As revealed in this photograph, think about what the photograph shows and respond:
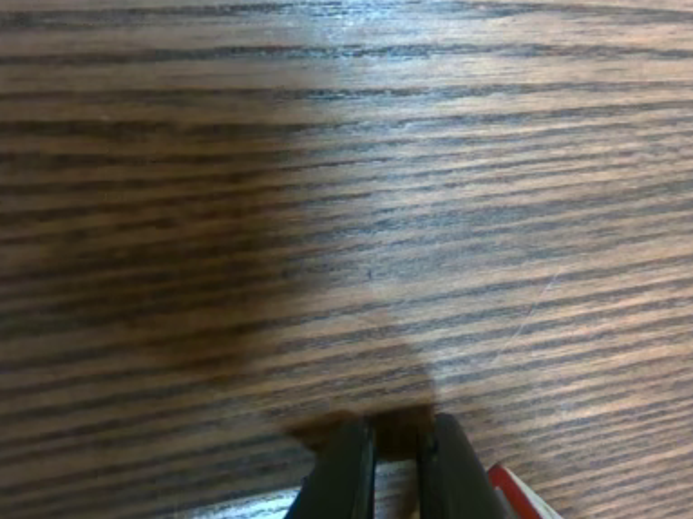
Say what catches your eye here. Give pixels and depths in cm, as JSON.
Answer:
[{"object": "red-edged block", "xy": [536, 518], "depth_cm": 8.7}]

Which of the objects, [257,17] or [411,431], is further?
[411,431]

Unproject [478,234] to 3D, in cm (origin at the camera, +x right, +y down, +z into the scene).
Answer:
(2.1, -0.4, 9.2)

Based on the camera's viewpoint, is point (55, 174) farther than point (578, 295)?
No

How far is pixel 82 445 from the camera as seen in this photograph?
0.089 meters

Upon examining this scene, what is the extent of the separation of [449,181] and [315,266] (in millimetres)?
24

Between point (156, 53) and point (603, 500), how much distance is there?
0.362 ft

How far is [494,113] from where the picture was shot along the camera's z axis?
8.7 cm

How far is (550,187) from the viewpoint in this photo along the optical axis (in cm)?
9.2

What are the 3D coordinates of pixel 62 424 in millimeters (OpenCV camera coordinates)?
(-40, 23, 87)

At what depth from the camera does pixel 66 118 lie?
77 mm

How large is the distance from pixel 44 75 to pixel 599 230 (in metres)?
0.085

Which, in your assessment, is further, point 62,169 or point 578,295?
point 578,295

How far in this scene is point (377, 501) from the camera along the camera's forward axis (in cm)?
10.1

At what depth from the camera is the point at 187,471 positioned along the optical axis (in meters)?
0.093

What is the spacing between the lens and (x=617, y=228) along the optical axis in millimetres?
97

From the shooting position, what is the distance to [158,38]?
0.250 ft

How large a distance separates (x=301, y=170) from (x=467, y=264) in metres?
0.030
